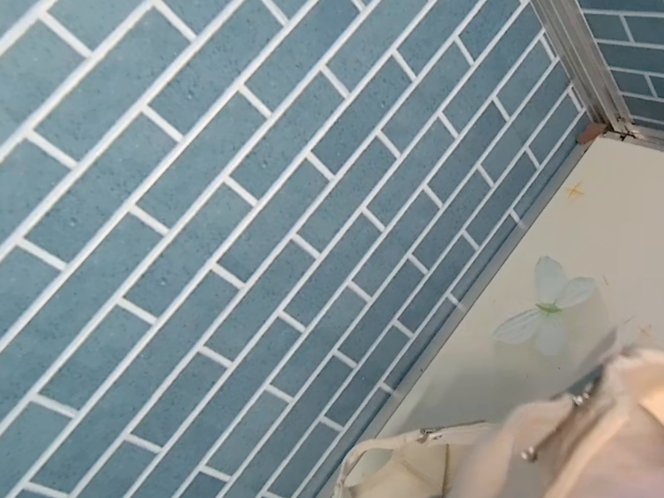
Which is closer to the camera if you compare the spot at (309, 356) and the spot at (397, 67)? Reply in plain English.
Looks like the spot at (397, 67).

What's the range from the camera to the spot at (2, 400)? A rough figure will do. Reply in plain English.
The depth is 514 mm.

Between the spot at (34, 335) and the spot at (155, 495), what's closest to the camera? Reply in plain English.
The spot at (34, 335) is in front.

Say whether the spot at (641, 27) is located less than 800 mm from the camera that shot this.
yes

dist the spot at (2, 400) to the spot at (641, 27)? A rough figure will do. Reply in plain English.
I'd say 693 mm.

How far is the spot at (309, 356) located from the spot at (397, 67)? A rough figure will do. Reply in plain English.
Roughly 302 mm.

